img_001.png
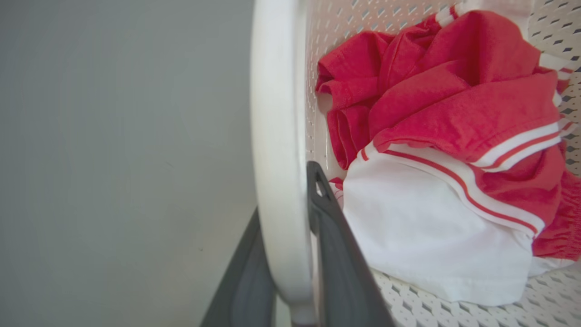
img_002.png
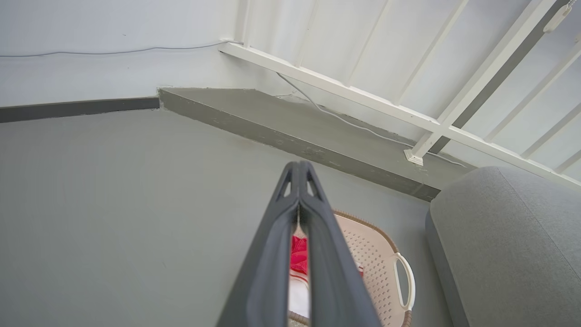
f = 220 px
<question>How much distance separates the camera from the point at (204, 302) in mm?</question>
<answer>~418 millimeters</answer>
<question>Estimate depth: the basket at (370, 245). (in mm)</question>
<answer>~520 millimeters</answer>
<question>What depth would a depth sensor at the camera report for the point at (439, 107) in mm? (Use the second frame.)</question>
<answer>~943 millimeters</answer>
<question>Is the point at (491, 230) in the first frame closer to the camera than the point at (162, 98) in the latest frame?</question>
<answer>yes</answer>
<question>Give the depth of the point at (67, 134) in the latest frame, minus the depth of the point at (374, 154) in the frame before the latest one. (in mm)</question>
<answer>438 millimeters</answer>
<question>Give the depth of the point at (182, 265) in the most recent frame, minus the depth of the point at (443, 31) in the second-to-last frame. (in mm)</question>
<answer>308 millimeters</answer>
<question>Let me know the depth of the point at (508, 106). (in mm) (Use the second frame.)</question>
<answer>~897 millimeters</answer>
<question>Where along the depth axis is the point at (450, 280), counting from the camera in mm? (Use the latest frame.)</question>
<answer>~512 millimeters</answer>
